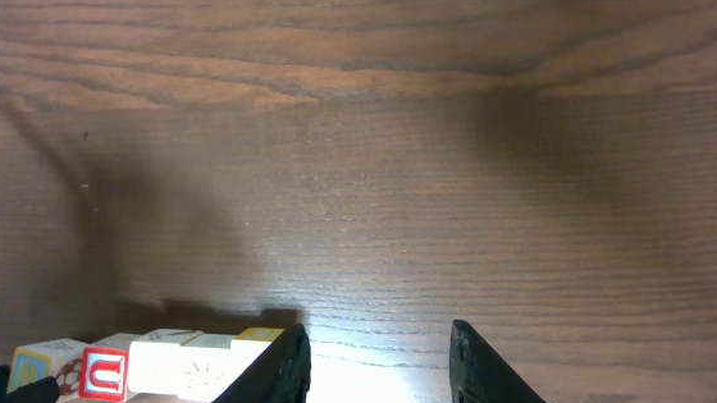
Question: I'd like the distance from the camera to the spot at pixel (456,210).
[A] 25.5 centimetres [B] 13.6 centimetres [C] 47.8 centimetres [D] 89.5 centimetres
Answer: A

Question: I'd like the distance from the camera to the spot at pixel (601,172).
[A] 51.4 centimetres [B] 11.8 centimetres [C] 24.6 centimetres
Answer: C

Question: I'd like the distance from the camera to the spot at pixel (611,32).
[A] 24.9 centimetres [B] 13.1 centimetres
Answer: A

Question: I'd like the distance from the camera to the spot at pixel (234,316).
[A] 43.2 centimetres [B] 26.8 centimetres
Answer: B

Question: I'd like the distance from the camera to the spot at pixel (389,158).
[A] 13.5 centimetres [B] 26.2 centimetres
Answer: B

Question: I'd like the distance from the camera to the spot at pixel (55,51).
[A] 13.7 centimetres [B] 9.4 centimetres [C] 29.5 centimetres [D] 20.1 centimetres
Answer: C

